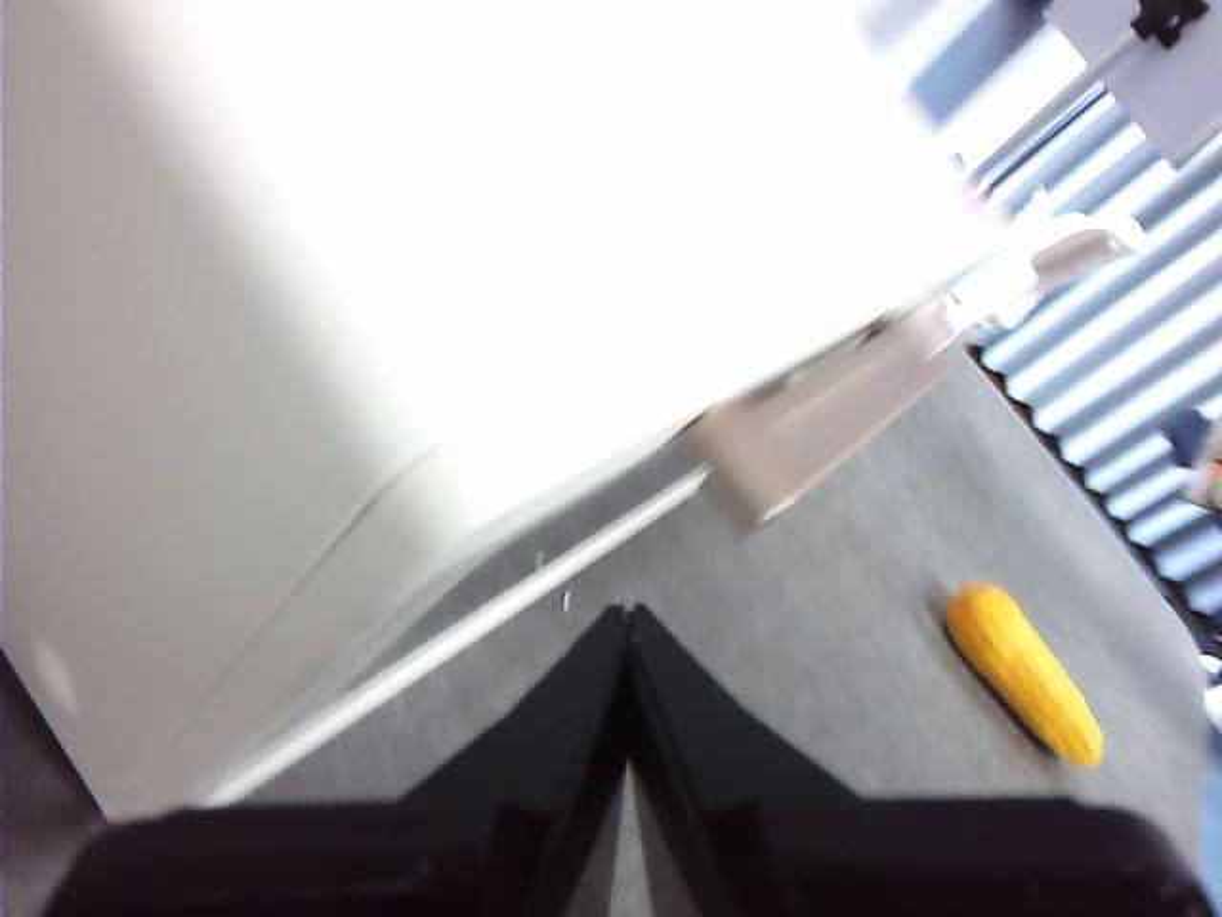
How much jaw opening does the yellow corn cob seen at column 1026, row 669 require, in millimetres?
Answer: roughly 47 millimetres
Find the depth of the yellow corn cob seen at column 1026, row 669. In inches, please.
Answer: roughly 21.7 inches
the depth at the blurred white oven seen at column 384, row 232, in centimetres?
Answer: roughly 12.6 centimetres
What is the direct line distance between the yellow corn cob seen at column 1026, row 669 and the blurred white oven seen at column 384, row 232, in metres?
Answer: roughly 0.538 metres
